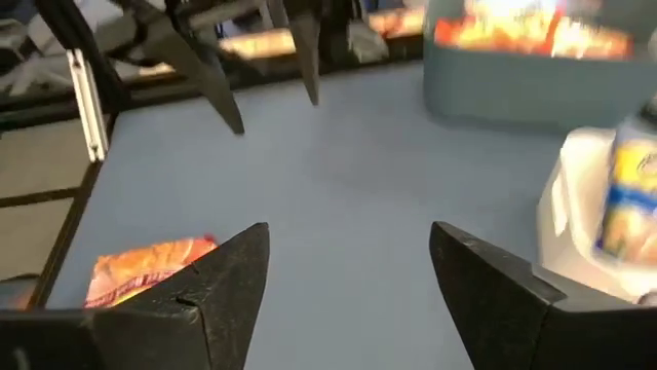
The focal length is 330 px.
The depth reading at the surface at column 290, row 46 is 61.1 centimetres.
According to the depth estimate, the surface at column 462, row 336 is 8.8 centimetres from the camera.
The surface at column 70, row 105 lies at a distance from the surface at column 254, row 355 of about 50.0 centimetres.
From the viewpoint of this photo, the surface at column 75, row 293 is 33.3 centimetres away.
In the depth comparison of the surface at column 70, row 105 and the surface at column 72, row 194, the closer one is the surface at column 72, row 194.
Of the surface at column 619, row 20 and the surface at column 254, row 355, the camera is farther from the surface at column 619, row 20.
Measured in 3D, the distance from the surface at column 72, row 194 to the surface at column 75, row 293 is 14.8 centimetres.
